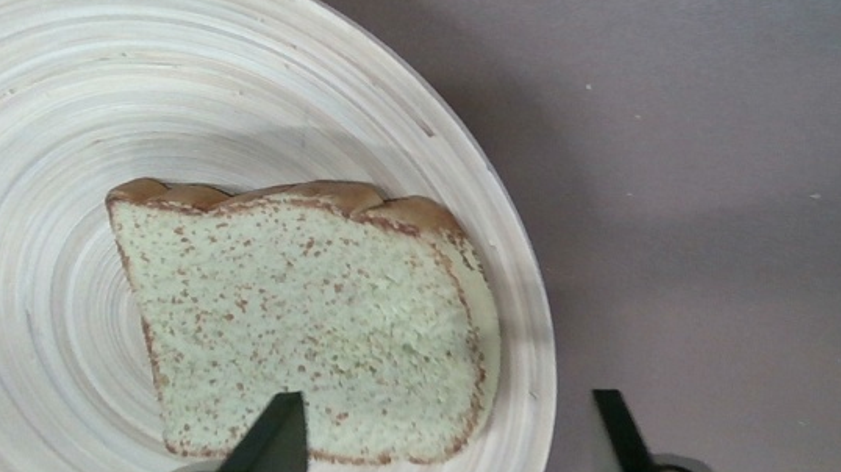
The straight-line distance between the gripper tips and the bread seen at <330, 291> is 7.0 centimeters.
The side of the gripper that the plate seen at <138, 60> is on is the left.
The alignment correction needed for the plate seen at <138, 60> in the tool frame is 10.8 centimeters to the left and 9.9 centimeters up.
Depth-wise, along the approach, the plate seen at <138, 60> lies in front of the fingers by 5.4 centimeters.
